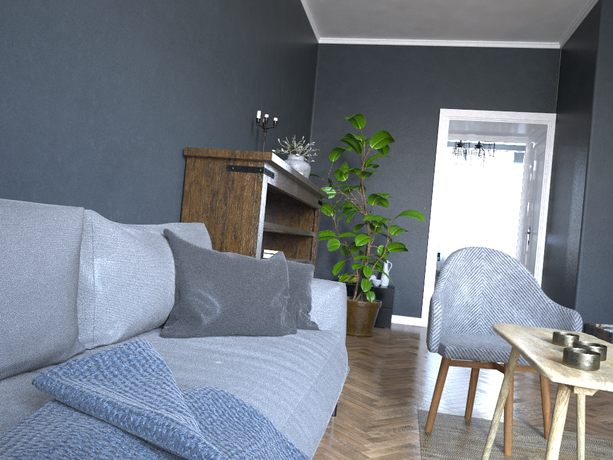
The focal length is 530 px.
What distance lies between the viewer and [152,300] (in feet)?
5.21

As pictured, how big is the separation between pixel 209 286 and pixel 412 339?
3.24 metres

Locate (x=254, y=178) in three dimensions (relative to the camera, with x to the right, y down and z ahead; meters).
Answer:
(-0.25, -0.29, 2.60)

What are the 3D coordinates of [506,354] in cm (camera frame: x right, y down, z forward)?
(79, 46, 210)

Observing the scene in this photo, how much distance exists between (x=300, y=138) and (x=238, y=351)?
13.2 feet

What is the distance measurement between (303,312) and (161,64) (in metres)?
1.26

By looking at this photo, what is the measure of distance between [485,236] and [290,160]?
6774mm

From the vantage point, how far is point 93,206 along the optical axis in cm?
194

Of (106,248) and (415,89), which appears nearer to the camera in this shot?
(106,248)

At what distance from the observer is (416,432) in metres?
2.24

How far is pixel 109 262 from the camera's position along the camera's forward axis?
1.48m

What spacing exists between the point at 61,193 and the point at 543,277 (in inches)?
186

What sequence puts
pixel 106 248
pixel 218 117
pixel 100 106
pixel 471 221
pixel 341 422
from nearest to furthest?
pixel 106 248, pixel 100 106, pixel 341 422, pixel 218 117, pixel 471 221

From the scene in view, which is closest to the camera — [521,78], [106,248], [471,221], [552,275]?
[106,248]

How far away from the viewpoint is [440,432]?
88.7 inches

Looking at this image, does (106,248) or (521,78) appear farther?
(521,78)

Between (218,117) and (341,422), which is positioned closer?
(341,422)

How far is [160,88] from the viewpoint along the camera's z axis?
7.76 feet

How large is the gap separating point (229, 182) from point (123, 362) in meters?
1.75

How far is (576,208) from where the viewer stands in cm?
441

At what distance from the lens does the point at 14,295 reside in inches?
40.4

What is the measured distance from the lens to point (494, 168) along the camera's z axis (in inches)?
387

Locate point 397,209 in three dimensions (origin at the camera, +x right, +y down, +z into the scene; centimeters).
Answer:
(97, -31, 563)
